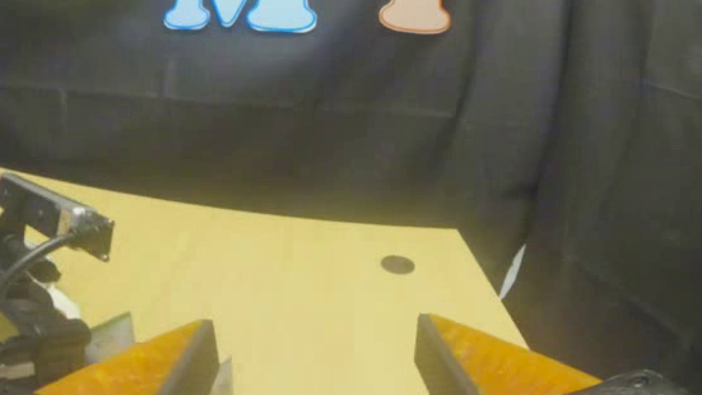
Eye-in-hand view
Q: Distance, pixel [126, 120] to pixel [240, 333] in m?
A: 0.677
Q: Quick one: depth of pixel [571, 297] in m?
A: 0.745
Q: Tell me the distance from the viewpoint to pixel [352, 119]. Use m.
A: 0.872
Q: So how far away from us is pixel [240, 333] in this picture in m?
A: 0.447
